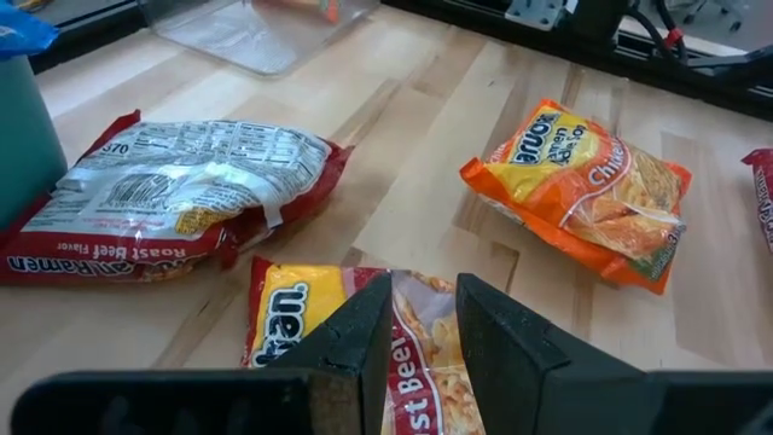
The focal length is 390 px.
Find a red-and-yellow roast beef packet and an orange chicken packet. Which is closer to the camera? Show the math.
Red-and-yellow roast beef packet: pixel (290, 320), depth: about 15.0 cm
Orange chicken packet: pixel (580, 181), depth: about 21.8 cm
Comparison: 15.0 < 21.8
Answer: red-and-yellow roast beef packet
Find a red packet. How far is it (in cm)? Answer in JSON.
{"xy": [169, 192], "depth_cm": 17.0}
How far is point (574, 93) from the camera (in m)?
0.36
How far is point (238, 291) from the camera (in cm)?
19.0
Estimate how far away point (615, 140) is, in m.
0.25
